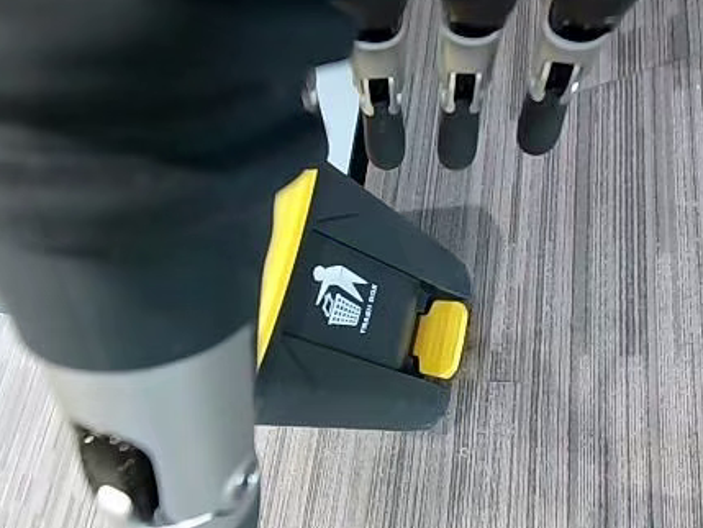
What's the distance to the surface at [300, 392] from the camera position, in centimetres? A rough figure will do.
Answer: 54 centimetres.
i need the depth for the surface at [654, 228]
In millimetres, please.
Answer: 689 millimetres.
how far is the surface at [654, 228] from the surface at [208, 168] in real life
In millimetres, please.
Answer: 760 millimetres.
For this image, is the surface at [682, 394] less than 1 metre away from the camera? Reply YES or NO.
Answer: YES.
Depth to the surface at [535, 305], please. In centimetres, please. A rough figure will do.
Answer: 75 centimetres.
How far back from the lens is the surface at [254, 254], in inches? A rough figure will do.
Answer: 3 inches.
